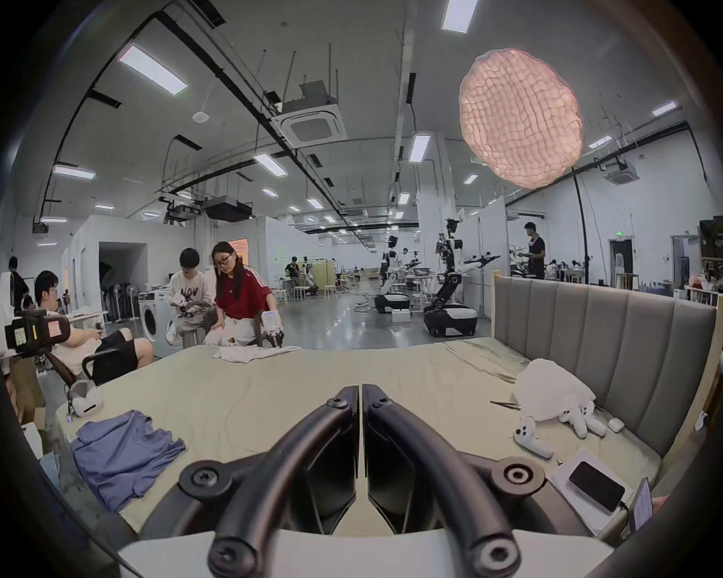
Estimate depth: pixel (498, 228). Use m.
2.491 m, roughly.
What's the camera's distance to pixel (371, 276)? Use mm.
About 7410 mm from the camera.
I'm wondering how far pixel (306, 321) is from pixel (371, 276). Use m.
About 3.669 m, straight-line.
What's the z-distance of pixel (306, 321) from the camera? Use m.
I'd estimate 4.200 m.
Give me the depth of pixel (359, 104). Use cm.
Roughly 415.5 cm.
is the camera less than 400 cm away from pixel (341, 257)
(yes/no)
no
